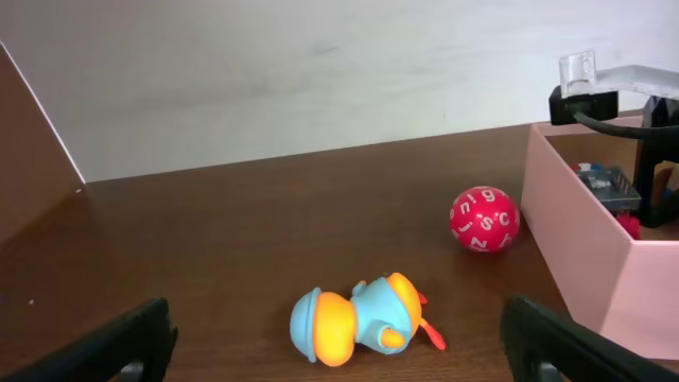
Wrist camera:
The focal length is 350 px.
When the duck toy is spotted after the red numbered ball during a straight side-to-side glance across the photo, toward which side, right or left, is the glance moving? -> left
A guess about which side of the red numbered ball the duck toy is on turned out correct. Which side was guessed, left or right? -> left
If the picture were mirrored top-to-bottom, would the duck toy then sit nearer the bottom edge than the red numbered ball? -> no
